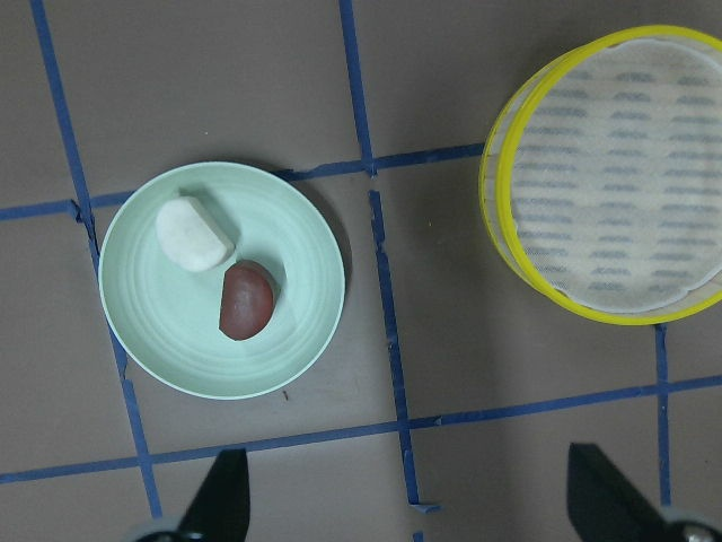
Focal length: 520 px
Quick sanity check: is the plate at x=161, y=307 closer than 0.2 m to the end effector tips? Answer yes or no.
no
